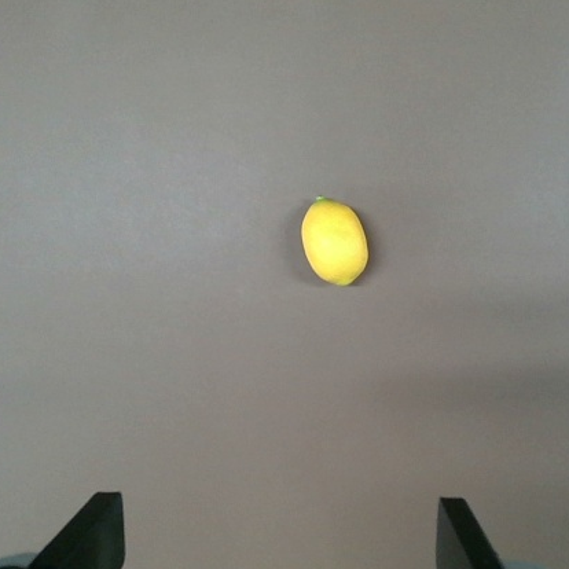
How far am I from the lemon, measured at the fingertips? Around 39 centimeters
